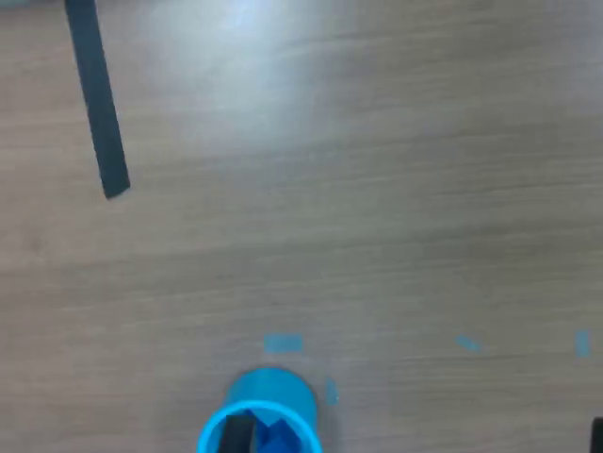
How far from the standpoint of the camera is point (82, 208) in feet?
1.61

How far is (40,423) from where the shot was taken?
0.55m

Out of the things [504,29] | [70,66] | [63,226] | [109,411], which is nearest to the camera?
[504,29]

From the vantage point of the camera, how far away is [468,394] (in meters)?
0.51

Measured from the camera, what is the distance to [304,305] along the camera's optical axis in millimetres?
499

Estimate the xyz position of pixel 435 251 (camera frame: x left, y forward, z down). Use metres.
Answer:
(-0.112, 0.479, 0.019)

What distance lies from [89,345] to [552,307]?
40.4 cm

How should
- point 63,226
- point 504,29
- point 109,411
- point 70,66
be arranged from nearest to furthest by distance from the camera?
point 504,29 < point 70,66 < point 63,226 < point 109,411

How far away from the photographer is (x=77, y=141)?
477 mm

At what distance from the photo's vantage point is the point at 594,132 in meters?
0.45

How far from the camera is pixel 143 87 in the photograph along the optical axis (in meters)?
0.46

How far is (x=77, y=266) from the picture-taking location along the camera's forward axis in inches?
19.86

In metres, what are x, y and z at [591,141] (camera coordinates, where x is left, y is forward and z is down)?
(-0.224, 0.449, -0.067)

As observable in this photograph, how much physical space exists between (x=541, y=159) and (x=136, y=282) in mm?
351

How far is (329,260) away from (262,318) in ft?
0.26

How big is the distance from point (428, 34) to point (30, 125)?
32.6 cm

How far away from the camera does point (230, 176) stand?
47.5 centimetres

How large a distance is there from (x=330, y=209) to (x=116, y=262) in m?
0.19

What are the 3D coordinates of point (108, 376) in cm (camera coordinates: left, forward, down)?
(17.5, 52.9, 13.4)

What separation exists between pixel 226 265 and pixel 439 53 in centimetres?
24.3

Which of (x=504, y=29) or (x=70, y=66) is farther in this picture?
(x=70, y=66)

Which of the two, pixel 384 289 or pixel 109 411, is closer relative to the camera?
pixel 384 289

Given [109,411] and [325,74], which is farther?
[109,411]
